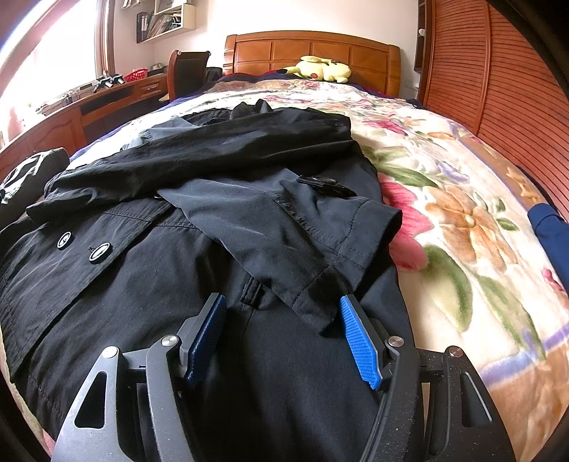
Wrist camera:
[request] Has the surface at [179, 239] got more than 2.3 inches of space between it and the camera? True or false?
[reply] True.
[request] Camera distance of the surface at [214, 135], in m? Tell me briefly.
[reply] The surface at [214, 135] lies at roughly 0.241 meters from the camera.
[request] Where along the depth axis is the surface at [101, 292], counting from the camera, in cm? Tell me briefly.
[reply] The surface at [101, 292] is at a depth of 10.8 centimeters.
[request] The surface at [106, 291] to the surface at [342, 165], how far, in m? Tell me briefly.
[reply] The surface at [106, 291] and the surface at [342, 165] are 0.246 meters apart.
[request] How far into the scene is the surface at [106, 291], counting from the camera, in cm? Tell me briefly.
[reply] Looking through the camera, the surface at [106, 291] is about 10.9 centimeters away.
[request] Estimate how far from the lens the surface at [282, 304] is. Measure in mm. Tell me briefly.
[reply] The surface at [282, 304] lies at roughly 116 millimeters from the camera.
